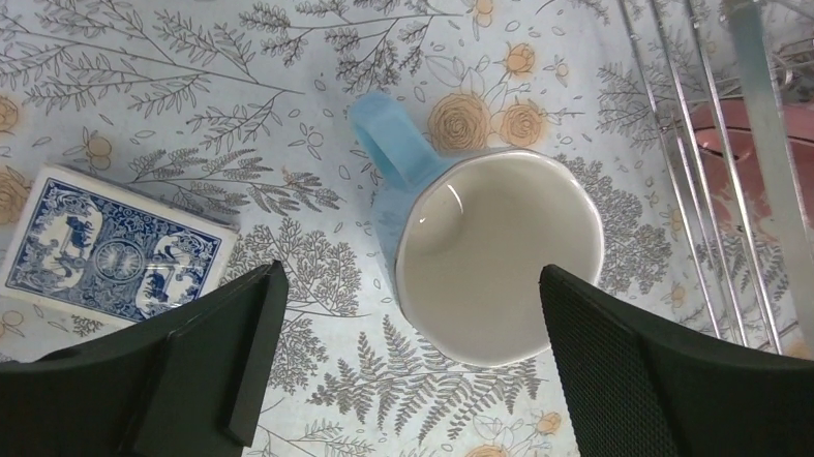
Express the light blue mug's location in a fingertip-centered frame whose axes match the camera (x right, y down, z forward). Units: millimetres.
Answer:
(40, -18, 89)
